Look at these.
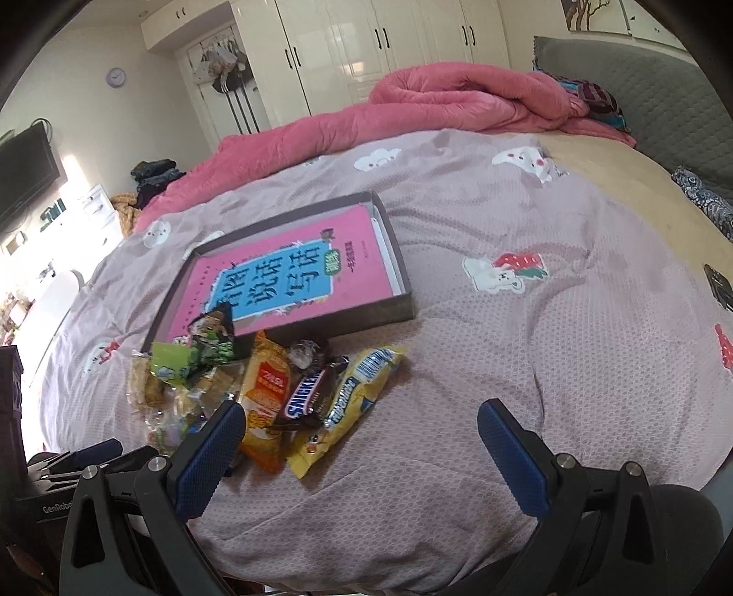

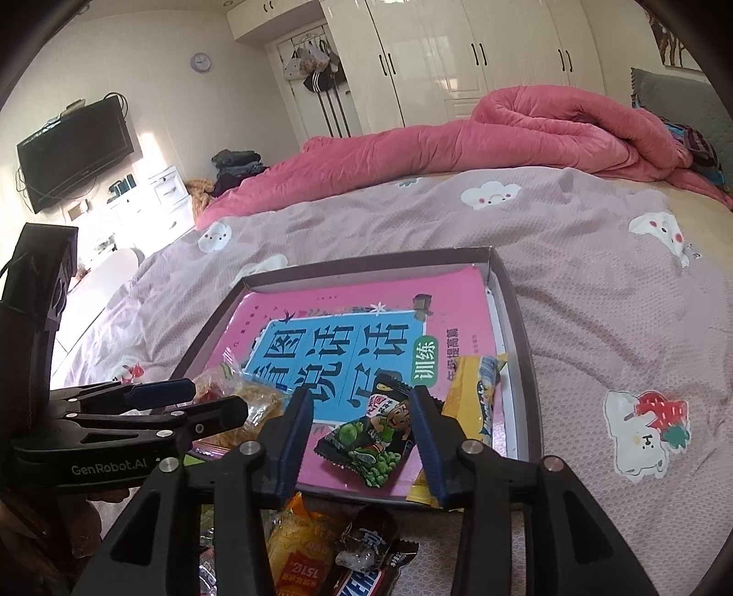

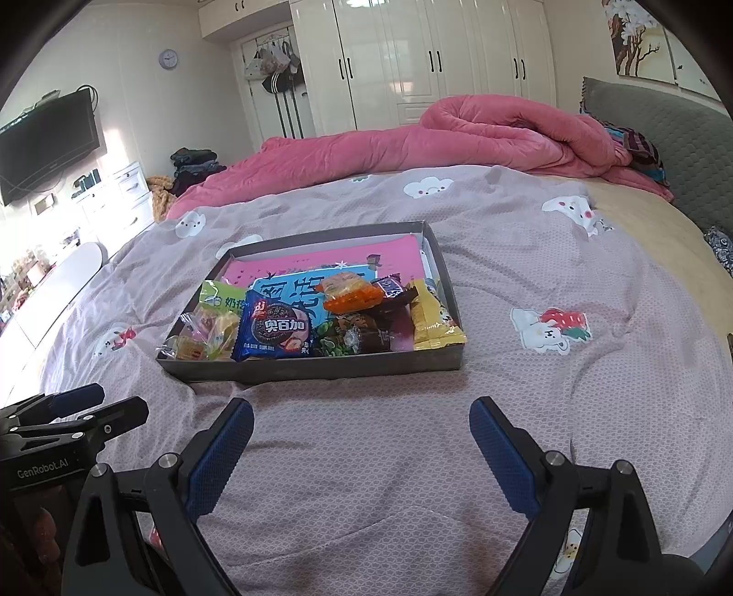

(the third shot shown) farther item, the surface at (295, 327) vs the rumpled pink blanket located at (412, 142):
The rumpled pink blanket located at (412, 142)
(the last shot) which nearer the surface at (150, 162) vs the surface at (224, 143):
The surface at (150, 162)
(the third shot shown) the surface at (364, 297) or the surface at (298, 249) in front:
The surface at (364, 297)
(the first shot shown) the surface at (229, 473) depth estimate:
6.8 inches
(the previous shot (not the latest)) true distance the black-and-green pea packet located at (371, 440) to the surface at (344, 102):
134.8 inches
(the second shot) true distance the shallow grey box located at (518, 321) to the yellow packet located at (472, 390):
2.7 inches
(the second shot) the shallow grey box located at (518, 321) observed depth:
7.0 inches
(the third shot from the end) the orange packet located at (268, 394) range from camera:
7.3 inches
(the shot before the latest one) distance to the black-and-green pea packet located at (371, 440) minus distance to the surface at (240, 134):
-74.5 inches
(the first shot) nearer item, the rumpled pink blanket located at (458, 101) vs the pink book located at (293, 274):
The pink book
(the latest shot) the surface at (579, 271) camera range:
10.4 inches
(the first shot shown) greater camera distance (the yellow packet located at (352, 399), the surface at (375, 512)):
The yellow packet located at (352, 399)
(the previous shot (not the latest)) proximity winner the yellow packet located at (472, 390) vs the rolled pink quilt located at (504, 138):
The yellow packet
